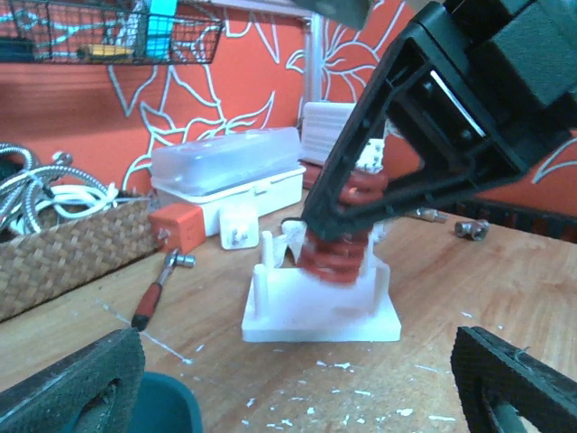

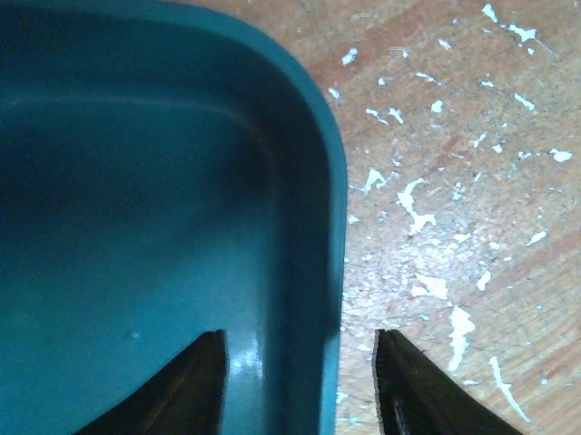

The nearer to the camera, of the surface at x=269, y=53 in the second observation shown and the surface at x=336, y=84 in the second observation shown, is the surface at x=269, y=53 in the second observation shown.
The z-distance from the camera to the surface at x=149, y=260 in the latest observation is 16.2 cm.
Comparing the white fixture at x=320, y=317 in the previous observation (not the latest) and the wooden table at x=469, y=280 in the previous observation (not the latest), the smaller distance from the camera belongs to the white fixture.
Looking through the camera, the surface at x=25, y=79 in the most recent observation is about 13.7 cm away.
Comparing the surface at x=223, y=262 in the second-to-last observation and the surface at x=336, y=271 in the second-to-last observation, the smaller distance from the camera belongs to the surface at x=336, y=271 in the second-to-last observation.
